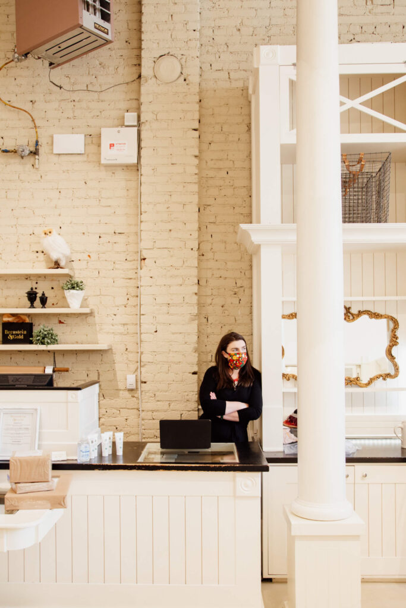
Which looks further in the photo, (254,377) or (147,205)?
(147,205)

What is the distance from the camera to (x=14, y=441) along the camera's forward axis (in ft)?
10.3

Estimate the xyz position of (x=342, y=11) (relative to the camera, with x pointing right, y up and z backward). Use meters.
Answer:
(1.13, 2.38, -4.48)

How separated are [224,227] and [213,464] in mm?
2129

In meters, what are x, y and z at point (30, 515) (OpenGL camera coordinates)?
(-0.74, -0.91, -2.38)

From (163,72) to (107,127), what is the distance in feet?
2.04

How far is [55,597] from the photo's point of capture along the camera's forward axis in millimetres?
2947

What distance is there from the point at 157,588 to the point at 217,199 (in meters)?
2.83

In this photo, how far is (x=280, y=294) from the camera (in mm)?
3553

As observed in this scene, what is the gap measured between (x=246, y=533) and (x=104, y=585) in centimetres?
81

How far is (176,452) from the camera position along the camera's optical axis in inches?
122

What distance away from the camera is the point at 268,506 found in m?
3.41

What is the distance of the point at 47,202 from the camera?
4508mm

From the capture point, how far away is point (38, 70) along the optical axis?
457 centimetres

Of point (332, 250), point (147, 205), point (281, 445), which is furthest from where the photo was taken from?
point (147, 205)

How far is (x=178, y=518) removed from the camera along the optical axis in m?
2.94

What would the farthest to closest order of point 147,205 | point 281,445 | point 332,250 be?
point 147,205 > point 281,445 > point 332,250

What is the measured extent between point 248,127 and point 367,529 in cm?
309

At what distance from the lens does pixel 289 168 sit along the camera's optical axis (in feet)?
14.1

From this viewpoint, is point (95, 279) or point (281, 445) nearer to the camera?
point (281, 445)

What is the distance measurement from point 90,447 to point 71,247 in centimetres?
196

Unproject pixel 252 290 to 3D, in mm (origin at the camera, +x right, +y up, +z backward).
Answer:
(394, 107, -4410)

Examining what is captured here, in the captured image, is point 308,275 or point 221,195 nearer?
point 308,275
